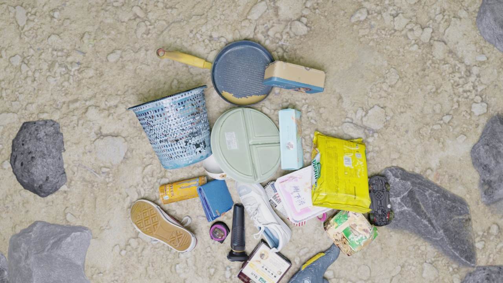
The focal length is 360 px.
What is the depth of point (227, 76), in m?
1.028
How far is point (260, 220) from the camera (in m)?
0.993
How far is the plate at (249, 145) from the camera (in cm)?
103.1
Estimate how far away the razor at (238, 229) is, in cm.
107.2
